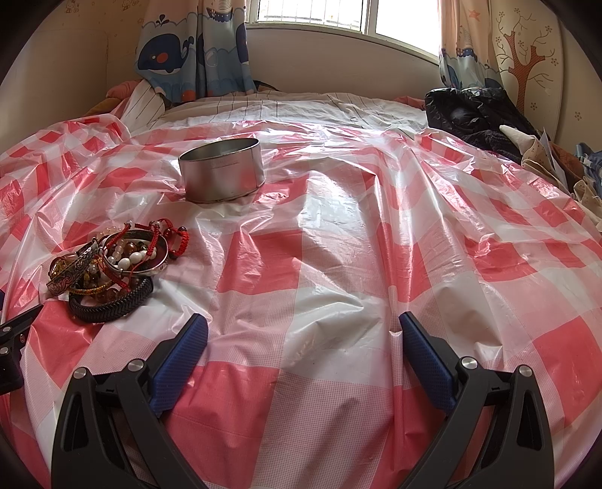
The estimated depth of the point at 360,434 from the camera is 7.1 centimeters.
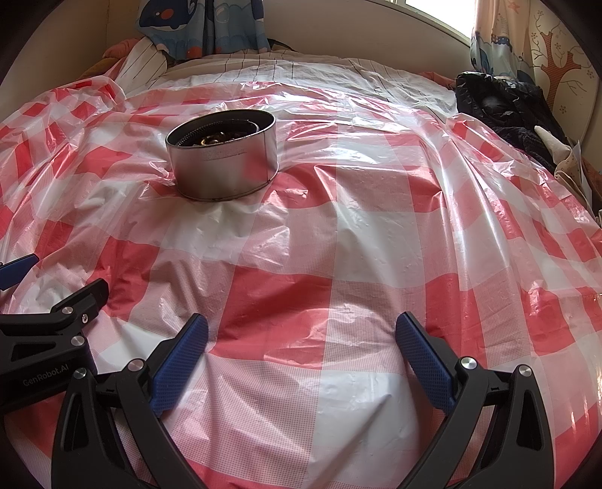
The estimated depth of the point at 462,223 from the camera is 15.0 centimeters.
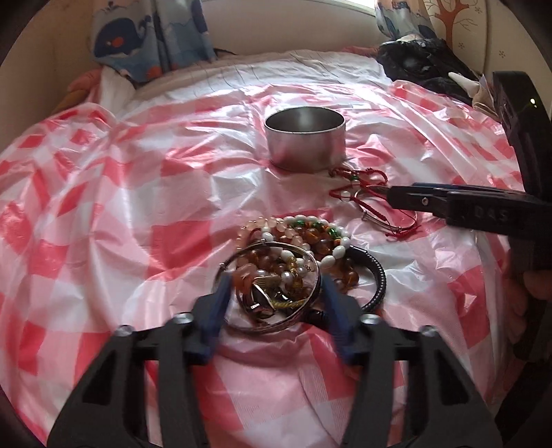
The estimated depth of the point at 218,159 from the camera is 22.1 centimeters.
